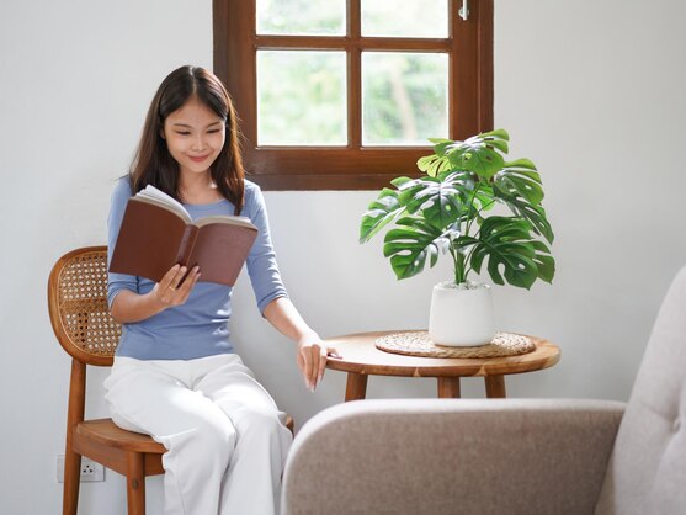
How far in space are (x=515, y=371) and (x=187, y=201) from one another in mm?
831

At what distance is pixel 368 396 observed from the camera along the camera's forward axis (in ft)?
8.35

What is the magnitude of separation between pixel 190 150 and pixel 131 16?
480 mm

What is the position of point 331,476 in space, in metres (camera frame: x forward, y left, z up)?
(1.42, 0.02, -0.32)

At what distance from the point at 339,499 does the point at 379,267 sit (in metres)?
1.15

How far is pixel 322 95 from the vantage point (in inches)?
99.8

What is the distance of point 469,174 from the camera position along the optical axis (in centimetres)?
209

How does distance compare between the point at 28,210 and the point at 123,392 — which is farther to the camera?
the point at 28,210

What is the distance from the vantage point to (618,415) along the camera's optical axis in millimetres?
1485

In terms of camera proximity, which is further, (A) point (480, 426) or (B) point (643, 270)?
(B) point (643, 270)

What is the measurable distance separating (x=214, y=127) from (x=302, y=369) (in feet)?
1.85

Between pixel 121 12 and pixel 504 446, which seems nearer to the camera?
pixel 504 446

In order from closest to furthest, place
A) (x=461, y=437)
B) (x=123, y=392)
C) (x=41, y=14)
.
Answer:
(x=461, y=437), (x=123, y=392), (x=41, y=14)

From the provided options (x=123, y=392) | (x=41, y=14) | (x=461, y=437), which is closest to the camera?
(x=461, y=437)

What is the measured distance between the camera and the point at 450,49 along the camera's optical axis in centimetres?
255

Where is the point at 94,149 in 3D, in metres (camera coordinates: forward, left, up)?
(2.40, 0.61, 0.26)

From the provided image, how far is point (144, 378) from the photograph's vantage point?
79.1 inches

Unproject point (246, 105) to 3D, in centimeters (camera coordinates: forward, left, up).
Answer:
(248, 24, 39)

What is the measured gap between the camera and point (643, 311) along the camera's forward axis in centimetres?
260

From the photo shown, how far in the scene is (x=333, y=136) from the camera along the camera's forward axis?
255 cm

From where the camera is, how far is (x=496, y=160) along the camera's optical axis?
203cm

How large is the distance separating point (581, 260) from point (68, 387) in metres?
1.36

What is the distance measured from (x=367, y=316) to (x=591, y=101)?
0.81 metres
